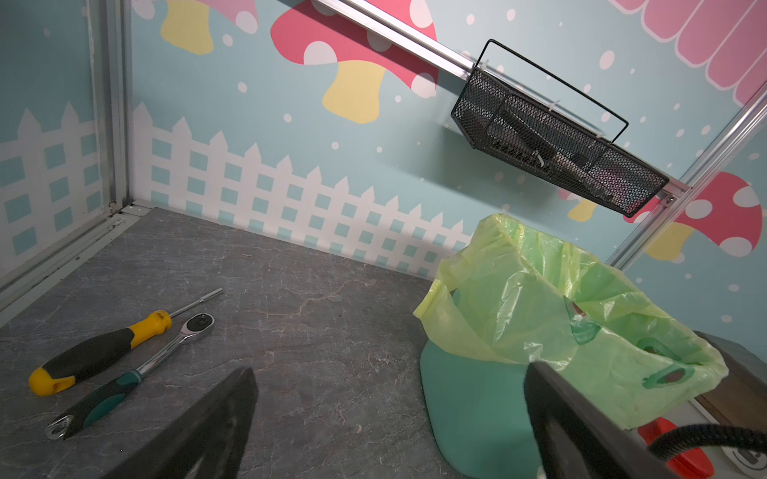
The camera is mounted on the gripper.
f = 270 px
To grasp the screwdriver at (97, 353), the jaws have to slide left.
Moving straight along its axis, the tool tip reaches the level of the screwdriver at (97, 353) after one hundred twenty-four millimetres.
